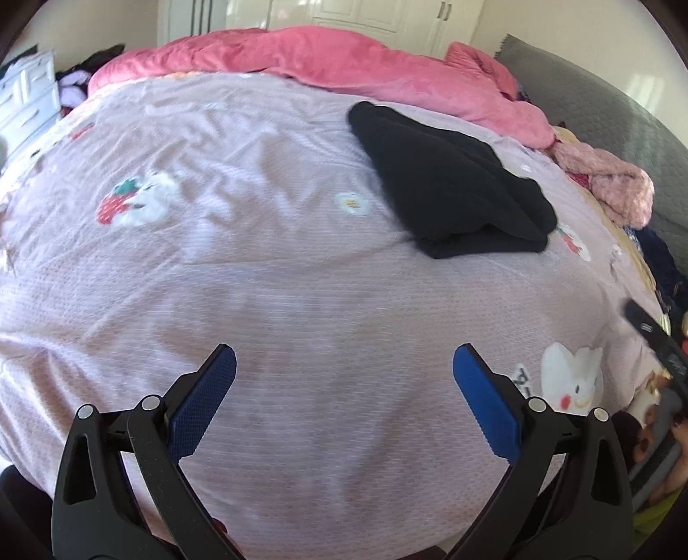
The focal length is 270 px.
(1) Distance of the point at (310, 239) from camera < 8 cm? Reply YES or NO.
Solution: NO
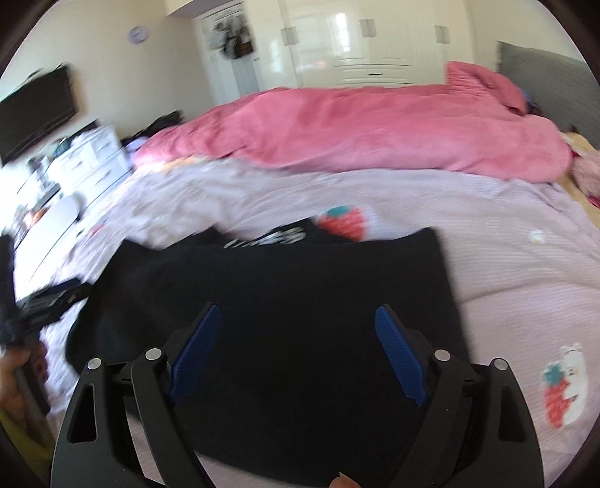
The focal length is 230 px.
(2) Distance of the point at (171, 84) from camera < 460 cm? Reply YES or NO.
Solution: YES
